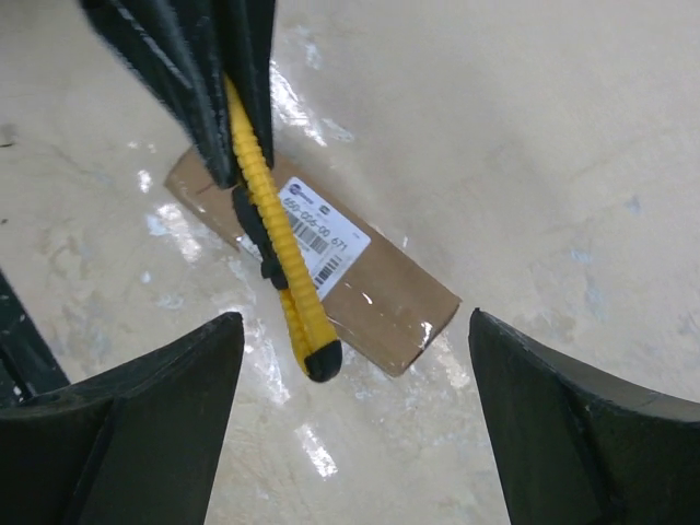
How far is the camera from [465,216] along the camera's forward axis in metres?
0.392

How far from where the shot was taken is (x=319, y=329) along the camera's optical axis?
0.530 ft

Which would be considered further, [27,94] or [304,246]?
[27,94]

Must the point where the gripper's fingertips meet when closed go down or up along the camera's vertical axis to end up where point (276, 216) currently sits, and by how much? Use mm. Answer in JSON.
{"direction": "up", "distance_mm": 37}

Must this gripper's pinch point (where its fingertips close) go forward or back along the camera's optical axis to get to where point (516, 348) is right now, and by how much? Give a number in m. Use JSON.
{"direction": "back", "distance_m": 0.044}

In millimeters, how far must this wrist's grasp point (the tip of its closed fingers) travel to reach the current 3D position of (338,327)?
175

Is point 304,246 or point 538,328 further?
point 538,328

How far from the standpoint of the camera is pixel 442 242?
39.1 centimetres

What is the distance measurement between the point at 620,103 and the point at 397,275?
279 mm

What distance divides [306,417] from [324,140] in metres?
0.251

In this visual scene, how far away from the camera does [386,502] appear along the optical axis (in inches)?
15.12

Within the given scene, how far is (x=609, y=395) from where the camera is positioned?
0.248ft

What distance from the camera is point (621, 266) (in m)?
0.392

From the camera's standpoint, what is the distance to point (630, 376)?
15.33 inches

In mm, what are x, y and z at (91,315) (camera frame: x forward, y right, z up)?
(386, -242, -42)

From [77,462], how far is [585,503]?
0.084m

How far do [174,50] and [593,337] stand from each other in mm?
395

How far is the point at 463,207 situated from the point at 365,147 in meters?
0.104

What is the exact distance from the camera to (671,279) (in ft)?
1.287

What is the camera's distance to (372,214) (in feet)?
1.282

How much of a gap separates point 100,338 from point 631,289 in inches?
19.17

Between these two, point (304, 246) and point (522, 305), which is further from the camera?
point (522, 305)

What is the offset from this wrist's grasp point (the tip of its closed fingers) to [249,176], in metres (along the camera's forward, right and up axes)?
(0.004, -0.037, 0.051)

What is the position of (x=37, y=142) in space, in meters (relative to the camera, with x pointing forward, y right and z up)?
(0.390, -0.295, 0.116)

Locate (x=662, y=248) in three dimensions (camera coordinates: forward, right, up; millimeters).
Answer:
(393, 280, 19)
